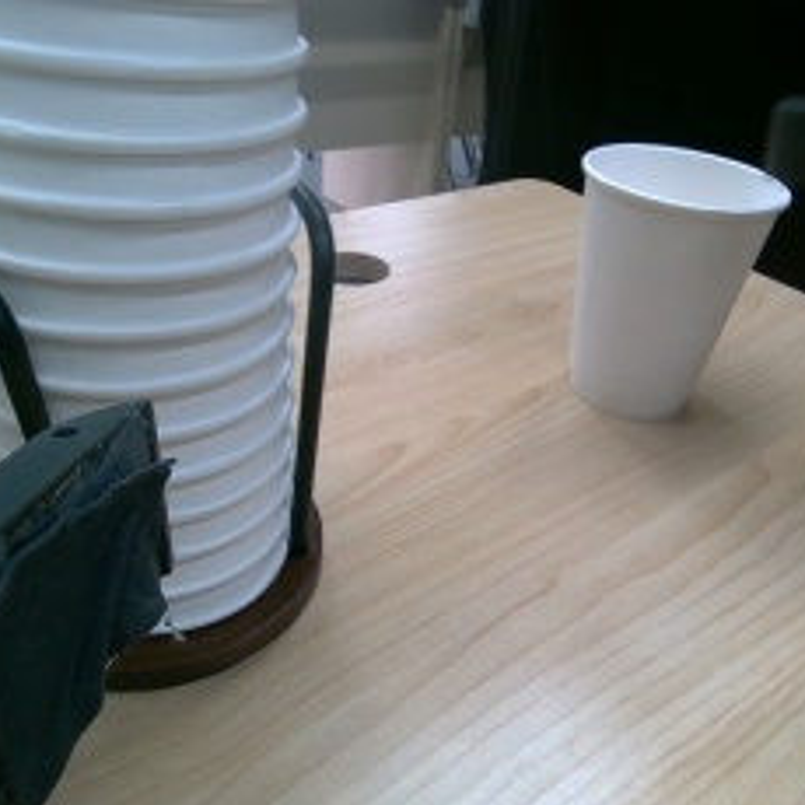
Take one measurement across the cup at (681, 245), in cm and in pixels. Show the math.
Actual span ≈ 12.5 cm
Endpoints: (671, 413), (687, 151)
Span in pixels = √((687 − 671)² + (413 − 151)²) = 262 px
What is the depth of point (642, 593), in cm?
27.2
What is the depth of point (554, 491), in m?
0.316
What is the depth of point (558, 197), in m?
0.629
